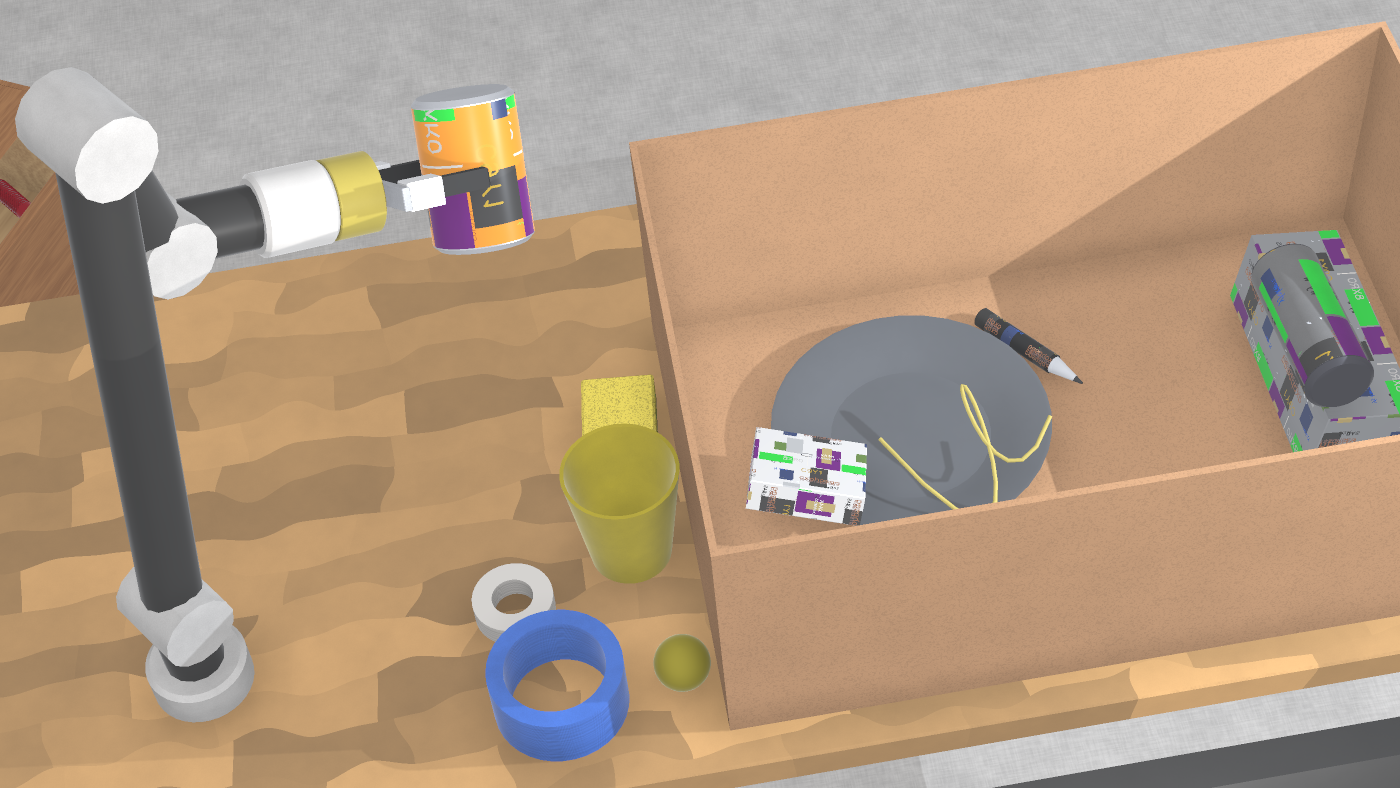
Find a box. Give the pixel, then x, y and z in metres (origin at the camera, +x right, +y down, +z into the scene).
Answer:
(807,476), at (0.082, 0.063, 1.846)

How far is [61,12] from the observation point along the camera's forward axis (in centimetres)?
359.1

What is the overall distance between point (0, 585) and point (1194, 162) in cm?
101.7

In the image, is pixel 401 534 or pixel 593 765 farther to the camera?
pixel 401 534

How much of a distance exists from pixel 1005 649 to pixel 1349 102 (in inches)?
21.76

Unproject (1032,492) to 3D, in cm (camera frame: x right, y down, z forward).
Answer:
(26.1, 7.7, 189.7)

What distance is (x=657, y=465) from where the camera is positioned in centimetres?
185.3

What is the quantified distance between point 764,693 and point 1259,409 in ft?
1.593

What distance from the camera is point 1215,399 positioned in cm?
194.3

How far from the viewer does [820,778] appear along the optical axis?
2681 mm

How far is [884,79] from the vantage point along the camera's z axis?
11.091 ft

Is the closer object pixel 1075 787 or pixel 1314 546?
pixel 1075 787

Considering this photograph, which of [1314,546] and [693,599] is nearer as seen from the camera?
[1314,546]

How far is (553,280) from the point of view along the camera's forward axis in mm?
2078

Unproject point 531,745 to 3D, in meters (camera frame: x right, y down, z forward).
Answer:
(-0.123, 0.256, 1.764)

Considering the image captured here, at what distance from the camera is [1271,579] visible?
5.708 feet

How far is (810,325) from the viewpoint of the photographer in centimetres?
202.2

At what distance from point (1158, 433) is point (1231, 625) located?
8.00 inches
